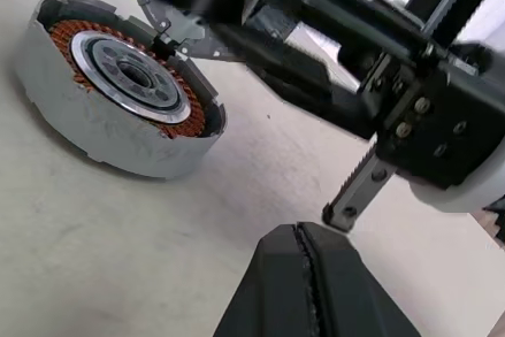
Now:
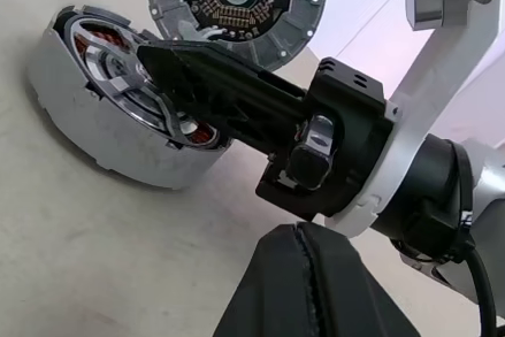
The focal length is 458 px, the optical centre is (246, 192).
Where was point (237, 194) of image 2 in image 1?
[231, 182]
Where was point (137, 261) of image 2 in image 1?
[132, 254]
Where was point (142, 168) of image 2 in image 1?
[133, 159]
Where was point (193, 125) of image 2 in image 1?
[185, 113]
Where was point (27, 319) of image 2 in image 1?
[21, 317]
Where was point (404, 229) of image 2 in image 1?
moved
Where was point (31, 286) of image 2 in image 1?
[24, 284]
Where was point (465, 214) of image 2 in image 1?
moved
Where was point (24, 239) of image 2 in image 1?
[16, 237]
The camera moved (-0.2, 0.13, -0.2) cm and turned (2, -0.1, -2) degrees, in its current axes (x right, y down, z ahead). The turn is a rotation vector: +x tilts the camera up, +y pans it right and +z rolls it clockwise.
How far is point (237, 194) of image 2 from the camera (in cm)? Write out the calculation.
Match in image 1: (231, 182)
Lens distortion: small
Corrected for the turn = (231, 182) rotated by (-2, 0.1, 2) degrees = (232, 197)
Parallax in x = 232 - 237 = -5 px, too small to triangulate
Depth ≈ 23.8 cm
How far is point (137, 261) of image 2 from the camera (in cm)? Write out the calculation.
Match in image 1: (132, 254)
Lens distortion: small
Corrected for the turn = (132, 254) rotated by (-2, 0.1, 2) degrees = (130, 266)
Parallax in x = 130 - 137 = -7 px, too small to triangulate
Depth ≈ 16.0 cm
